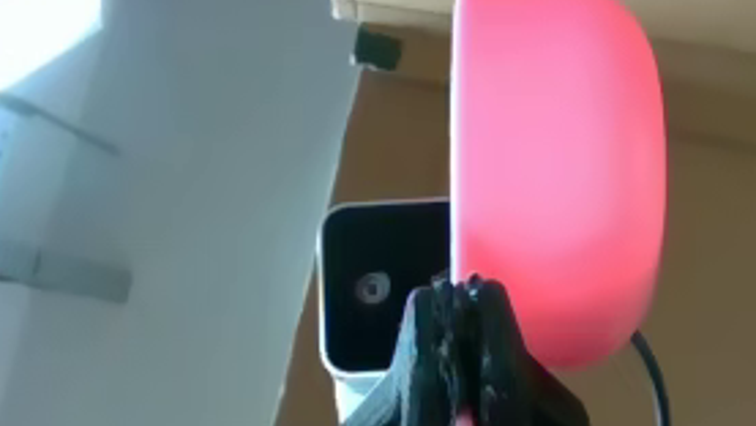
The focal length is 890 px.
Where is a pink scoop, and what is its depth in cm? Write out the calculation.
Position in the image: (555, 86)
Edge pixels: (451, 167), (664, 167)
Size in the image = 664 - 451 = 213 px
Real size ~ 3.3 cm
Distance = focal length * real size / size in the image = 890 * 3.3 / 213 = 13.8 cm
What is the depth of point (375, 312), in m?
0.20
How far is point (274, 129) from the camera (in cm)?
244.0
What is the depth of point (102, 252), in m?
2.45
